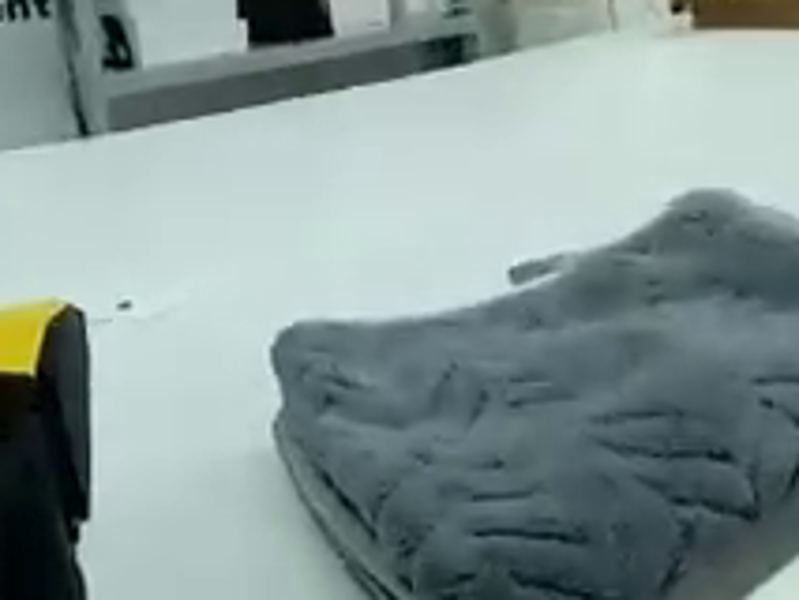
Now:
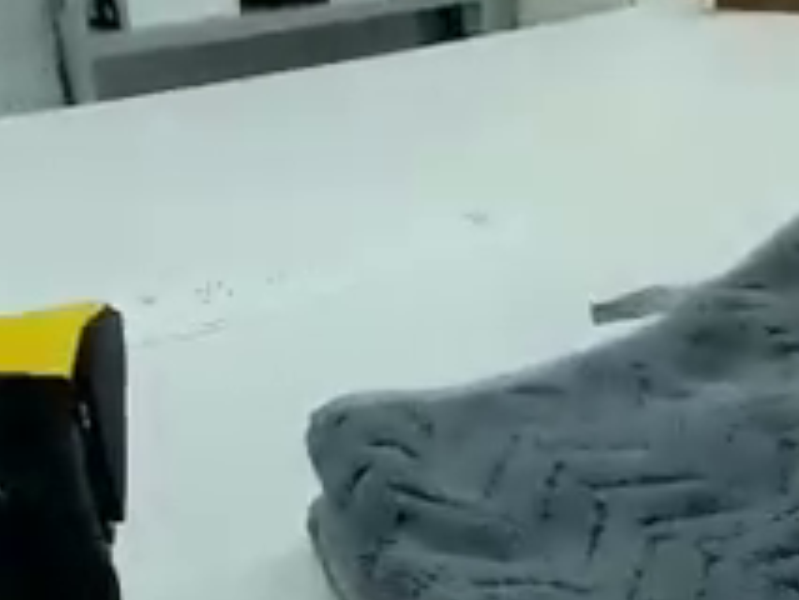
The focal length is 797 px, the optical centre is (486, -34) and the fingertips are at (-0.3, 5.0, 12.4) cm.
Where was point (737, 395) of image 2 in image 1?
[604, 326]
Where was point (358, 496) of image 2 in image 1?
[300, 388]
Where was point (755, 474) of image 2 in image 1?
[599, 374]
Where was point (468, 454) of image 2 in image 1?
[390, 362]
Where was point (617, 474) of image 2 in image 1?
[496, 375]
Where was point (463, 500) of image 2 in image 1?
[377, 388]
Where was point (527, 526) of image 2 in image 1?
[426, 406]
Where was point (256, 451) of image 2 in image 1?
[236, 386]
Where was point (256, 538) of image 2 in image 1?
[230, 442]
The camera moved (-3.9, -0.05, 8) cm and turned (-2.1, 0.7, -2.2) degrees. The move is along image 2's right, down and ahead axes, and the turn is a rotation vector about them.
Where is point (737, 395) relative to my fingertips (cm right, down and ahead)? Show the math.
In image 1: (604, 326)
Lens distortion: too large to triangulate
Estimated depth ≈ 20.9 cm
Right of the camera ≈ 7.7 cm
Down from the camera ≈ 13.1 cm
Offset = (right, down, depth) - fingertips = (7.7, 13.1, 20.9) - (-0.3, 5.0, 12.4) = (8.0, 8.1, 8.5) cm
Between the fingers? no
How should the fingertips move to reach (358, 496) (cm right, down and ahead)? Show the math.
In image 1: (300, 388)
Lens distortion: too large to triangulate
Estimated depth ≈ 16.4 cm
Right of the camera ≈ -3.2 cm
Down from the camera ≈ 13.2 cm
Offset = (right, down, depth) - fingertips = (-3.2, 13.2, 16.4) - (-0.3, 5.0, 12.4) = (-2.9, 8.2, 4.0) cm
Between the fingers? no
